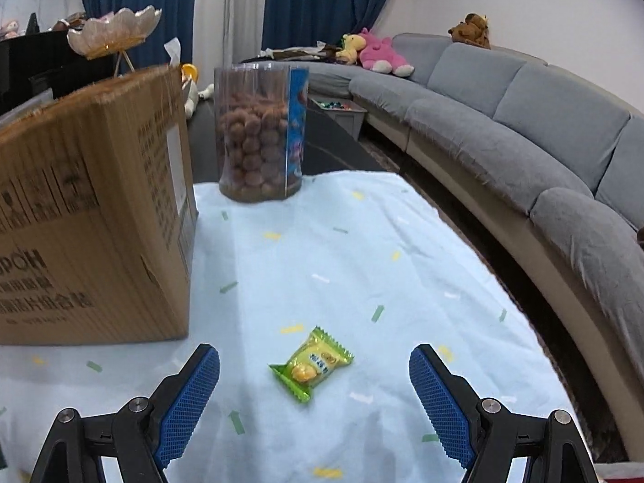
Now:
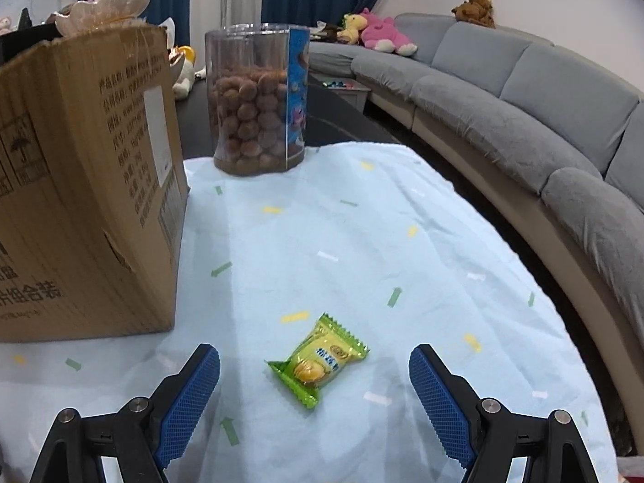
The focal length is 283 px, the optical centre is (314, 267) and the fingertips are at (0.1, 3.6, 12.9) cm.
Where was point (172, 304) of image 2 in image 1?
[186, 315]
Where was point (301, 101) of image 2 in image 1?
[300, 135]
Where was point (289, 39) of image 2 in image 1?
[291, 78]
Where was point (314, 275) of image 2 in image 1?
[309, 294]
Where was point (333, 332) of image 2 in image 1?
[324, 341]
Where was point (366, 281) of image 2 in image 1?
[354, 299]
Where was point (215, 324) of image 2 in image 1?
[224, 334]
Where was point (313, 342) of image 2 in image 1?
[306, 349]
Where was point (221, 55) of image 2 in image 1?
[229, 89]
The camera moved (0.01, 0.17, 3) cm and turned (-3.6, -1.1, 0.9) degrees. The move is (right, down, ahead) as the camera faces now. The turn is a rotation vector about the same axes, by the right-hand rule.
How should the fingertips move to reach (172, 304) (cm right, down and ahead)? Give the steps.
In image 1: (186, 315)
Lens distortion: too large to triangulate
Depth by eye ≈ 14.5 cm
Right of the camera ≈ -8.1 cm
Down from the camera ≈ 2.1 cm
Offset = (right, down, depth) - fingertips = (-8.1, 2.1, 14.5) - (0.1, 3.6, 12.9) = (-8.2, -1.5, 1.6) cm
If I closed now, would that point be between the fingertips? no
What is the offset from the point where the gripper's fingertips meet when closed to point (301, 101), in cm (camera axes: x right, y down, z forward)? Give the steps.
In image 1: (300, 135)
Lens distortion: too large to triangulate
Depth by eye ≈ 22.4 cm
Right of the camera ≈ -1.2 cm
Down from the camera ≈ -15.0 cm
Offset = (right, down, depth) - fingertips = (-1.2, -15.0, 22.4) - (0.1, 3.6, 12.9) = (-1.3, -18.6, 9.5) cm
If I closed now, would that point be between the fingertips? no
